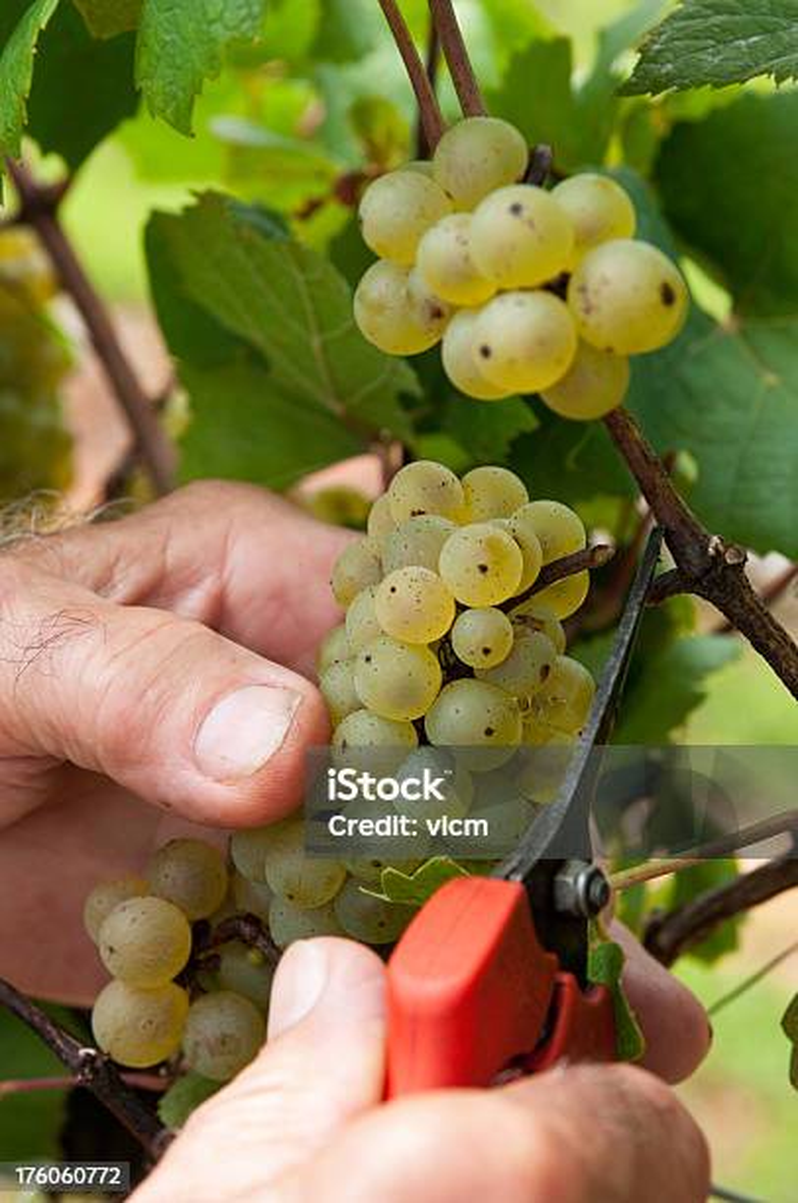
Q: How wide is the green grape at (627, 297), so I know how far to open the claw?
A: 1.7 centimetres
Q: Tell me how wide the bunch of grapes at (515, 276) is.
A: 5.0 centimetres
